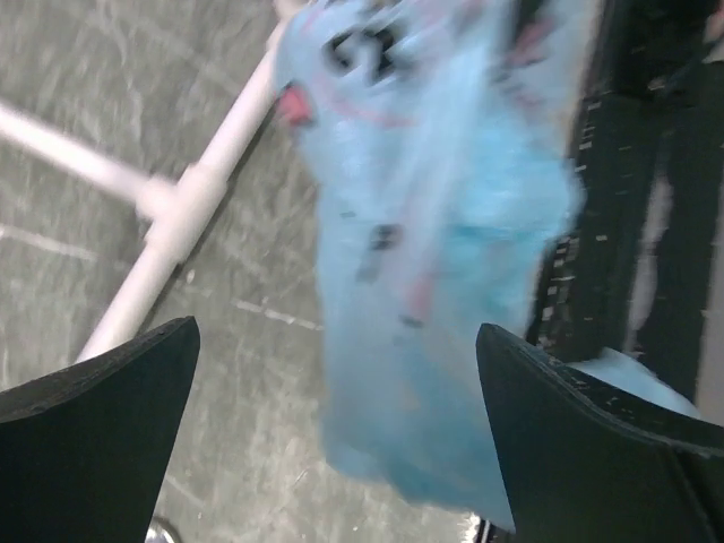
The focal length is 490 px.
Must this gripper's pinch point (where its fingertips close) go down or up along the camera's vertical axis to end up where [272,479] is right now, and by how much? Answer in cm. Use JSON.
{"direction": "down", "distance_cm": 12.7}

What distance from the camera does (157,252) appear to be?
349 mm

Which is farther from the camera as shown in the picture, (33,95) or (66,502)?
(33,95)

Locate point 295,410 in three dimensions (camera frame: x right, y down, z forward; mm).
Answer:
(-48, 100, 350)

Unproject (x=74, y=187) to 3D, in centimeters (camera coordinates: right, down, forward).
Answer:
(-23.3, -6.8, 39.0)

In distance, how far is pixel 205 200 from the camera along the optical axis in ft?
1.181

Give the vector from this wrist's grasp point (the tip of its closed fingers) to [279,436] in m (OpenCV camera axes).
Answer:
(-0.051, 0.099, 0.197)

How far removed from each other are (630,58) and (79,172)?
456 millimetres

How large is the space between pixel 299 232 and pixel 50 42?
285mm

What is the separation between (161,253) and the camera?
0.349 metres

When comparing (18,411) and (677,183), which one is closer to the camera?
(18,411)

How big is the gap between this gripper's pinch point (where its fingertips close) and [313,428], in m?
0.222

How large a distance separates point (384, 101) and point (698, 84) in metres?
0.401

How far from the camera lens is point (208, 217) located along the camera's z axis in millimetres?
368

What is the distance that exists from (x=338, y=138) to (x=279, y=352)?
0.244 m

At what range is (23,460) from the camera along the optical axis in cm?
7.1

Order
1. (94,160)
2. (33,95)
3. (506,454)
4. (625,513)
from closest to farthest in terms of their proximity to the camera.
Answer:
(625,513), (506,454), (94,160), (33,95)

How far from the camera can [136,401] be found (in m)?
0.108

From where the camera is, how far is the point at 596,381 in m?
0.097

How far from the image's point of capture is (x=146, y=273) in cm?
34.7

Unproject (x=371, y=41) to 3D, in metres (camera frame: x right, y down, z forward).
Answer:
(0.003, -0.065, 0.137)

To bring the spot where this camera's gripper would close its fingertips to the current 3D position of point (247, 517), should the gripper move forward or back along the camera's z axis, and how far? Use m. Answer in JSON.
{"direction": "forward", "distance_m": 0.184}

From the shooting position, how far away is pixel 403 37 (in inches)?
5.24

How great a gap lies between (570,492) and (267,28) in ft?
1.441

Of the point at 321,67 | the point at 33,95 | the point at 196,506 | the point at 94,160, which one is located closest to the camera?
the point at 321,67

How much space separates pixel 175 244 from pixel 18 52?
248mm

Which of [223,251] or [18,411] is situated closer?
[18,411]
